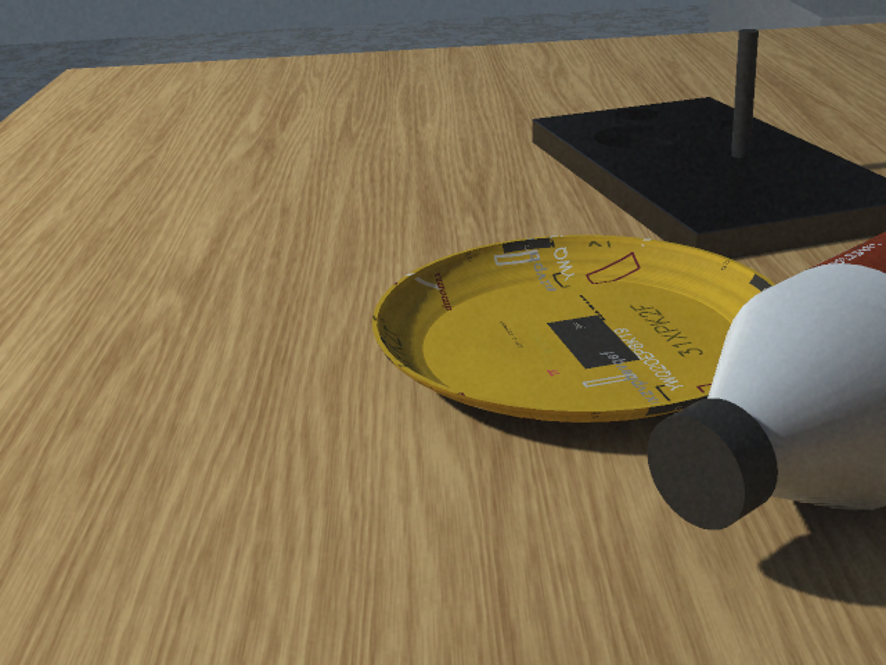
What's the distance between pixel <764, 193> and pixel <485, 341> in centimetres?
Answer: 18.0
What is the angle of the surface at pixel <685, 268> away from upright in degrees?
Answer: 52
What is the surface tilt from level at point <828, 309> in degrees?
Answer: 30
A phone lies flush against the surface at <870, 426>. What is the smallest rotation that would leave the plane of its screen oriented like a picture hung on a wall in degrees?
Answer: 15
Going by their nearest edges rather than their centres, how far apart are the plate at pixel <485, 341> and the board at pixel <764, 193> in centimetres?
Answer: 2.1
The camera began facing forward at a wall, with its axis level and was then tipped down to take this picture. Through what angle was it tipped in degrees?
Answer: 25
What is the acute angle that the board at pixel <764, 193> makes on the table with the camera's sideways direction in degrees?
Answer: 74
